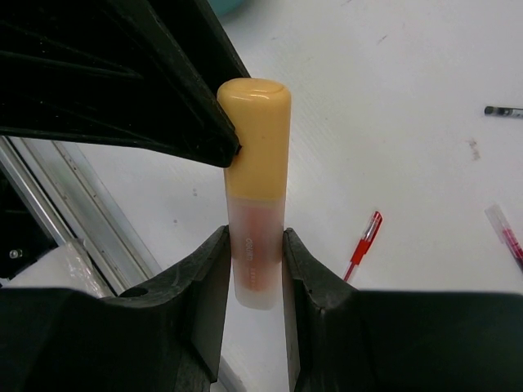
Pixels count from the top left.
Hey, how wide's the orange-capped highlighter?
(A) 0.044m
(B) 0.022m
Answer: (B)
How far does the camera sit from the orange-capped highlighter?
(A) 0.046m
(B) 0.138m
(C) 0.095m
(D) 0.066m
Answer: (C)
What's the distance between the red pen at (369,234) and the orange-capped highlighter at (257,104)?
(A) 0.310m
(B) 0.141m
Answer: (A)
